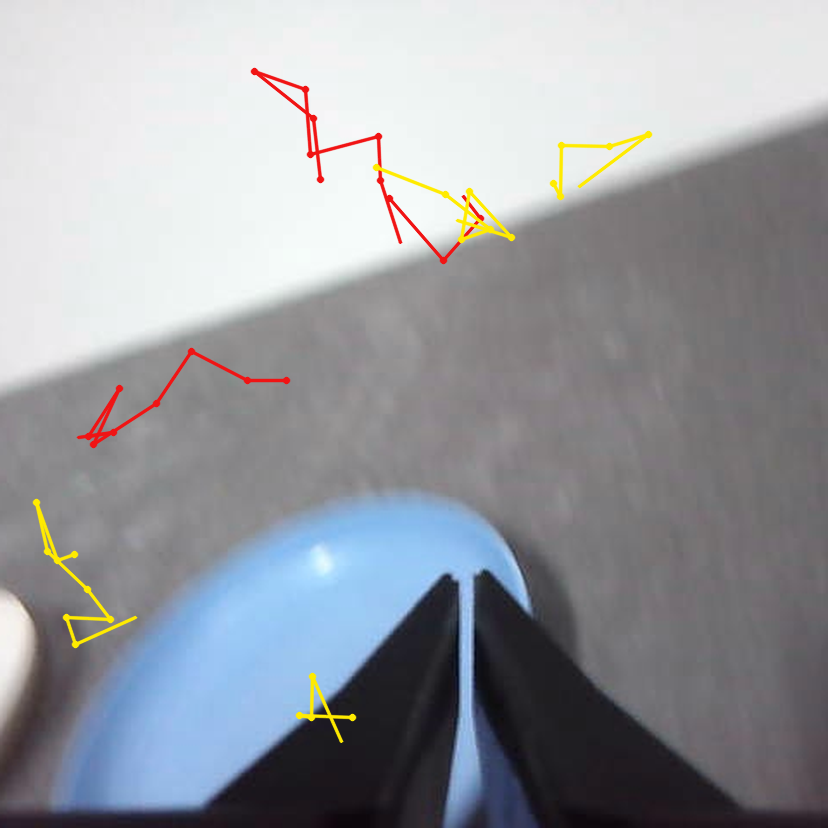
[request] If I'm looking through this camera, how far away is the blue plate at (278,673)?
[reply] roughly 340 millimeters
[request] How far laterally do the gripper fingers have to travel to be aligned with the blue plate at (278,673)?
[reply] left by 81 millimeters
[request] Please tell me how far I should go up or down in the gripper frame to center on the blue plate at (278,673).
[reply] down by 158 millimeters
